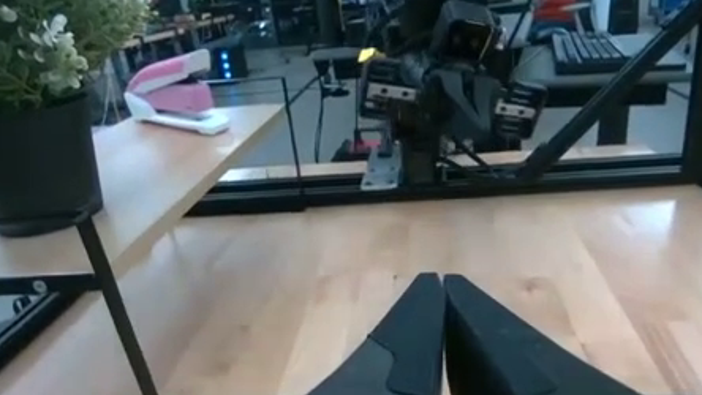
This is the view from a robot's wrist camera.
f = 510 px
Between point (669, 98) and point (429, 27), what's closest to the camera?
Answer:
point (429, 27)
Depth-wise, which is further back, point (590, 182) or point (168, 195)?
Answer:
point (590, 182)
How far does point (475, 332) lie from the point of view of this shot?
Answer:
0.076m
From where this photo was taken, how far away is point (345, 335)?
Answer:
0.439m
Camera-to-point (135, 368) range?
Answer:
0.306m
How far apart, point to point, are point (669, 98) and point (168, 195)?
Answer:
0.931m
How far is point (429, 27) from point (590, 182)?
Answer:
0.309m
